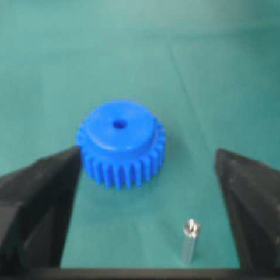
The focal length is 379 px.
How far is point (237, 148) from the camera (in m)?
0.366
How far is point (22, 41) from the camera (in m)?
0.480
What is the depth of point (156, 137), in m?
0.335
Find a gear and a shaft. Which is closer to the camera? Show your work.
Gear: pixel (120, 142), depth ≈ 31.3 cm
Shaft: pixel (190, 239), depth ≈ 26.7 cm
Compare the depths: 26.7 < 31.3
Closer: shaft
